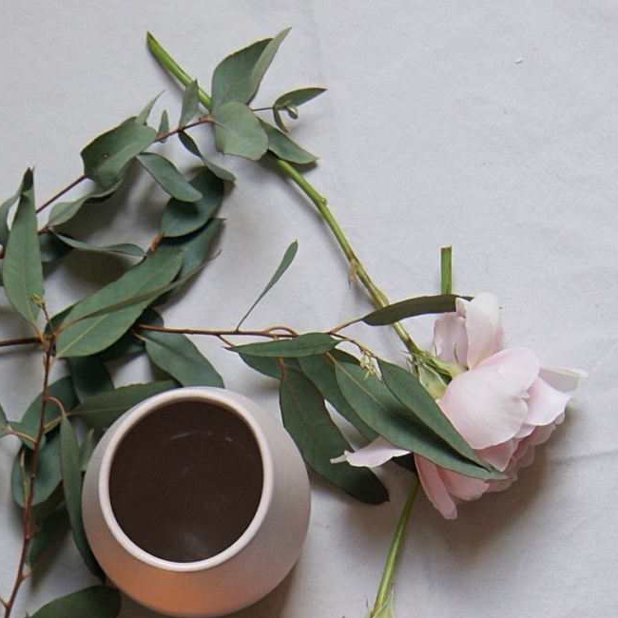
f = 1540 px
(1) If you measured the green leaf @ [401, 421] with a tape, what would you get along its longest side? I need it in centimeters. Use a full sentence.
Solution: A ruler laid along the green leaf @ [401, 421] would read about 6.3 cm.
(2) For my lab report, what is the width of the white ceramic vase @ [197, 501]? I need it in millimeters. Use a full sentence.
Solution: A gripper closing on the white ceramic vase @ [197, 501] needs an opening of about 75 mm.
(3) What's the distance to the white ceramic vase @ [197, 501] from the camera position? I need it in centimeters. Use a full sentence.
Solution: The camera sees the white ceramic vase @ [197, 501] at a depth of 51.8 cm.
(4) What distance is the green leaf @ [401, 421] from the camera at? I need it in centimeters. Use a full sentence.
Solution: The distance from the camera to the green leaf @ [401, 421] is 50.5 cm.
